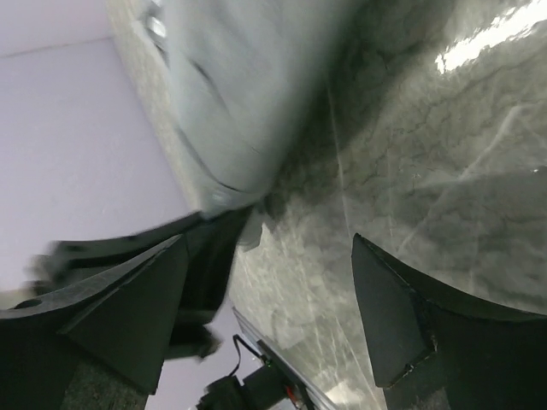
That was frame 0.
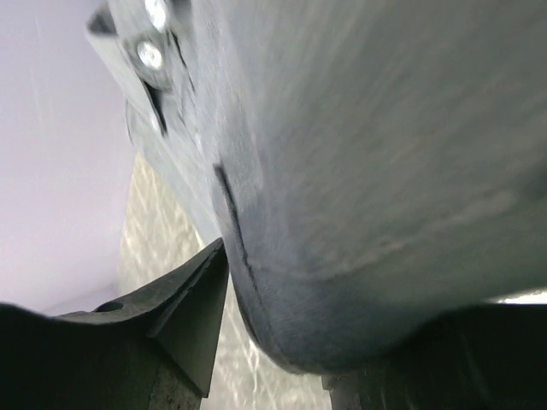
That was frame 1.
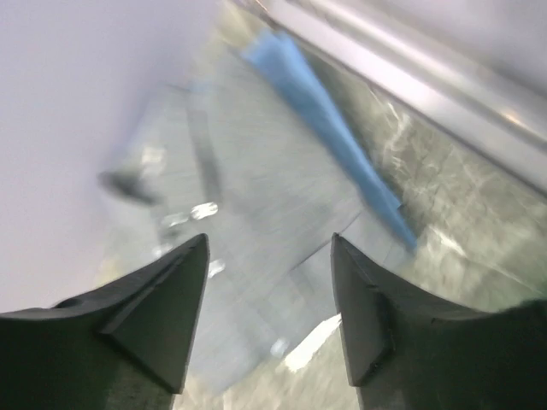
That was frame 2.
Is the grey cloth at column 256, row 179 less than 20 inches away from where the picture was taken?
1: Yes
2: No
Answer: 1
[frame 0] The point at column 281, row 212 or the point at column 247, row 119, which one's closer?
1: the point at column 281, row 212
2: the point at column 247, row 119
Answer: 2
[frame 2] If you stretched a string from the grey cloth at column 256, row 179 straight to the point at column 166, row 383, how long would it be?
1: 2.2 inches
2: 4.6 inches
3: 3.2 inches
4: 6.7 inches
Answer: 4
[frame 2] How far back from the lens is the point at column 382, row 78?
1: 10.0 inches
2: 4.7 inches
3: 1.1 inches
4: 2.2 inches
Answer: 1
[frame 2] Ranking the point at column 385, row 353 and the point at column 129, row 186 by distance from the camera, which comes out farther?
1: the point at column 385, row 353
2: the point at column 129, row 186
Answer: 2
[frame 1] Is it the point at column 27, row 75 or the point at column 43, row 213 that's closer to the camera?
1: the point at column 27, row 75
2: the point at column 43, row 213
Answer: 1
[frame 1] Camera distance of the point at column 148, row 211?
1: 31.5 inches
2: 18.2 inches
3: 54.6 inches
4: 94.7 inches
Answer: 2
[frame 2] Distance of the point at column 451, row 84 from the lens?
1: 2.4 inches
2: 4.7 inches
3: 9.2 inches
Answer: 3
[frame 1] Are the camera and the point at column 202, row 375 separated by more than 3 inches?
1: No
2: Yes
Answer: 2
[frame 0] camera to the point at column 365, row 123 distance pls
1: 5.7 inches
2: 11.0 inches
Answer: 1
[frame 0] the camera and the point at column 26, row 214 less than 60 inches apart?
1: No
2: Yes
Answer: 2
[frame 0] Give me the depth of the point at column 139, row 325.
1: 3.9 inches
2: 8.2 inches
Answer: 1
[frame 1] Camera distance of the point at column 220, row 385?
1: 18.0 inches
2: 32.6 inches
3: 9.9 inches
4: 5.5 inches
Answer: 1
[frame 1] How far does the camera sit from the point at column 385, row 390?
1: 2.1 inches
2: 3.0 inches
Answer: 1
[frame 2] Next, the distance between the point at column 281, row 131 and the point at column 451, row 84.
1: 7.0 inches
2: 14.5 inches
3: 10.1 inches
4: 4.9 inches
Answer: 4
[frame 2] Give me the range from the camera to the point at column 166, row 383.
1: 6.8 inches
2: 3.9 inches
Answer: 2
